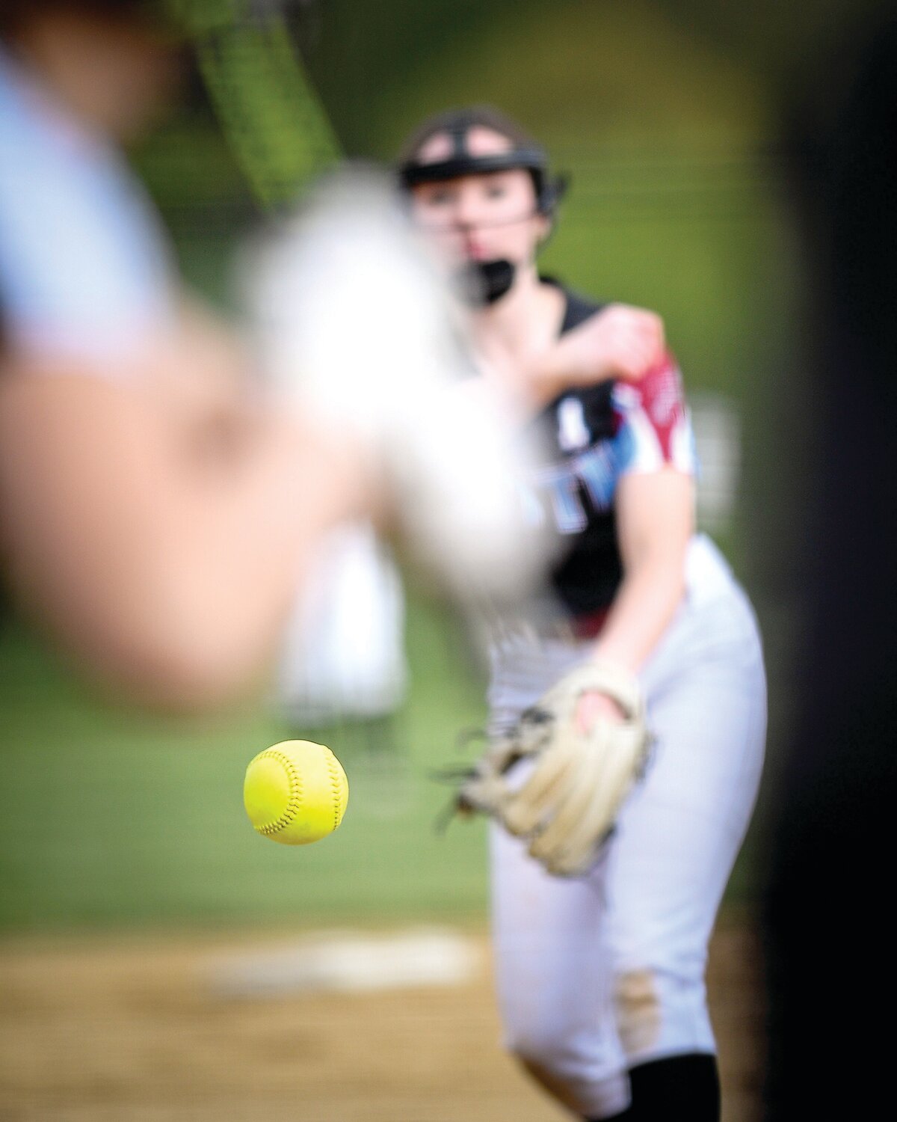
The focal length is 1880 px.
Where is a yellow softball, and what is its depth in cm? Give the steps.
Pixel: (295, 792)
Edges: (244, 801), (347, 782)
Apparent size = √((347 − 244)² + (801 − 782)²) = 105 px
Real size ≈ 10.8 cm
Distance from the camera = focal length × real size ÷ apparent size = 1880 × 10.8 ÷ 105 = 193.4 cm
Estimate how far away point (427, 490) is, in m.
2.130
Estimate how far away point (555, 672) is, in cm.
213.7
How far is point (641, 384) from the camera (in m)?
2.104
